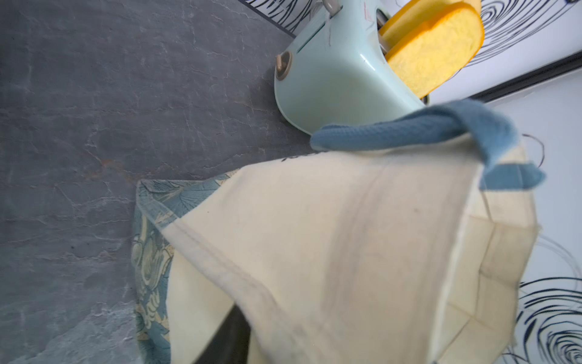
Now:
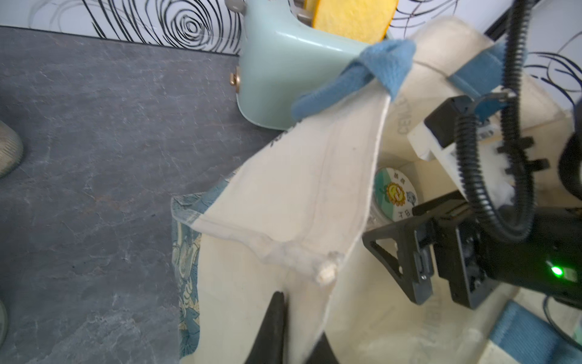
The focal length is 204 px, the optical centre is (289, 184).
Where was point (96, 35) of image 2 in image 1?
out of view
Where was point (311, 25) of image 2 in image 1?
[386, 59]
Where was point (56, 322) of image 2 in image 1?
[51, 314]
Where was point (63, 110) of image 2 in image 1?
[51, 13]
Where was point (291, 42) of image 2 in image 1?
[371, 75]
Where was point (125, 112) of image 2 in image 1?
[143, 50]
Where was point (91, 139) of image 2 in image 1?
[96, 74]
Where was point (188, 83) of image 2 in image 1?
[222, 39]
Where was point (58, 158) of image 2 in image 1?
[46, 89]
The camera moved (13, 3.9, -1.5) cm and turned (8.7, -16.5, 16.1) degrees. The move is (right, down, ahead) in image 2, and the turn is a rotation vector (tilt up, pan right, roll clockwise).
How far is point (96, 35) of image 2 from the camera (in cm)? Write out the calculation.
In image 1: out of view, so can't triangulate
Estimated depth ≈ 37.7 cm
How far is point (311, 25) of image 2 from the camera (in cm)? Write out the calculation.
In image 1: (386, 59)
Lens distortion: small, but non-square pixels can throw off triangulation
Estimated depth ≈ 27.1 cm
